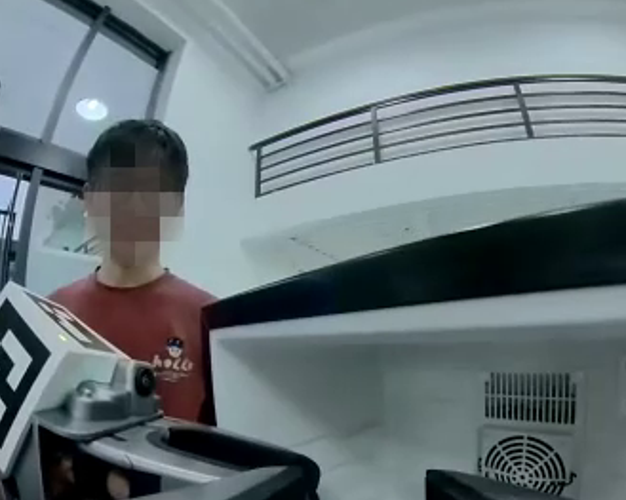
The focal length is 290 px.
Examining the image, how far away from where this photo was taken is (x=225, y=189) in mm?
3368

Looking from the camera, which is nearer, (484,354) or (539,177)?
(484,354)

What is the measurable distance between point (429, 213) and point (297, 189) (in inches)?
56.03

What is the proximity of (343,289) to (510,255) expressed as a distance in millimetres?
63

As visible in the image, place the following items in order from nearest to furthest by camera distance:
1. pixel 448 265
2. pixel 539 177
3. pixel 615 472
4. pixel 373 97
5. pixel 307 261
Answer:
pixel 448 265, pixel 615 472, pixel 539 177, pixel 373 97, pixel 307 261

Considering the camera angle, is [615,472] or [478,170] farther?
[478,170]

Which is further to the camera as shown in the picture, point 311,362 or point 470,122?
point 470,122

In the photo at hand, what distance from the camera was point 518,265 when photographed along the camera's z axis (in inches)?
2.52

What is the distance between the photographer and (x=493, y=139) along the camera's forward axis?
2.461 m

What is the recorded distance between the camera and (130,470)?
0.086m

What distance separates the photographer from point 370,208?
2.791 metres

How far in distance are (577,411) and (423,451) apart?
0.585ft

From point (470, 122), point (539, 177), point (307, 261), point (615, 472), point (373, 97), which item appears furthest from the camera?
point (307, 261)

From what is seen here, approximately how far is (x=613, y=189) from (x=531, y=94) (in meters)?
1.204

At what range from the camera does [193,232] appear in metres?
2.926

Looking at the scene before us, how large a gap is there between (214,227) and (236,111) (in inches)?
61.84

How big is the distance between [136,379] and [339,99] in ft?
12.251

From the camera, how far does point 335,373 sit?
278 mm

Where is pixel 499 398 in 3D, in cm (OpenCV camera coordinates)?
(17.9, 13.5, 21.4)

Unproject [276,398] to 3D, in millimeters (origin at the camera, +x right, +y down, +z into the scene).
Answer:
(-35, 127, 231)

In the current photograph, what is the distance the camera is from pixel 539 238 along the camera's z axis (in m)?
0.061

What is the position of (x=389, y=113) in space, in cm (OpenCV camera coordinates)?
(75.8, -149.4, 304.2)

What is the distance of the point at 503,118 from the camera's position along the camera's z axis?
2.449 metres
